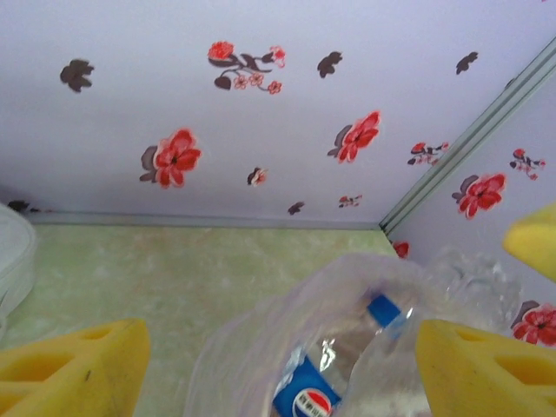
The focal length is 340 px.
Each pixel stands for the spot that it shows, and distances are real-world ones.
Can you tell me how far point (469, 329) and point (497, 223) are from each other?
745 mm

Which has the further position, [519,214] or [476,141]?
[476,141]

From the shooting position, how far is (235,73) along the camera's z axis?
0.464 metres

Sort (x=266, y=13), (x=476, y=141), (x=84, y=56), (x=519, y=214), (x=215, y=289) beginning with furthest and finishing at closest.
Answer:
(x=476, y=141) > (x=519, y=214) > (x=215, y=289) > (x=266, y=13) > (x=84, y=56)

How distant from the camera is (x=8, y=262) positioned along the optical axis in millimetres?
344

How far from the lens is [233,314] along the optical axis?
522 millimetres

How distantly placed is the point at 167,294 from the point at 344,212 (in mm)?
469

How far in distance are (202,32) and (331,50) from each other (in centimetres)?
18.6

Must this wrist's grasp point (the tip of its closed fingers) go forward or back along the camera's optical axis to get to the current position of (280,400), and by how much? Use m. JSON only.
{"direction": "forward", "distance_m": 0.146}

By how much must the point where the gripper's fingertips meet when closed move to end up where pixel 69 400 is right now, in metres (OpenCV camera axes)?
(-0.036, 0.003, -0.038)

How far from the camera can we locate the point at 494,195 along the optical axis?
2.334 ft

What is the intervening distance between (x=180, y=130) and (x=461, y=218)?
2.082 ft

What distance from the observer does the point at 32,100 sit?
39.9 centimetres

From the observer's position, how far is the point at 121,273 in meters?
0.487

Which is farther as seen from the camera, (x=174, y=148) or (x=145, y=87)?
(x=174, y=148)

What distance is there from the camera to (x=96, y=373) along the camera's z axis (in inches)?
2.57

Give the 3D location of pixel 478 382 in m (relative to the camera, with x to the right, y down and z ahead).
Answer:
(0.042, 0.036, 0.070)

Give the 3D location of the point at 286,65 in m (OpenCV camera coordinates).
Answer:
(0.012, -0.202, 0.481)

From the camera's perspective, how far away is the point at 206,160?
55.7 centimetres

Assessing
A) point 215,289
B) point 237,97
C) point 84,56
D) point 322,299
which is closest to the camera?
point 322,299

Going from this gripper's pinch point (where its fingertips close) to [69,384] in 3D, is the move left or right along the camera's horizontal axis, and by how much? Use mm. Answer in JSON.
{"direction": "left", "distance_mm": 36}

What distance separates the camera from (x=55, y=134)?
0.438 m

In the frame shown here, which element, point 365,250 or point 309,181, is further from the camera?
point 365,250

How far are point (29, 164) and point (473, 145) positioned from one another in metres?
0.815

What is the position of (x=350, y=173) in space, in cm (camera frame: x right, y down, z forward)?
(15.2, -7.3, 71.4)

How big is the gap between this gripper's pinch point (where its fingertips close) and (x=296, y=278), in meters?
0.544

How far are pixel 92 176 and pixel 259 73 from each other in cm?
28.8
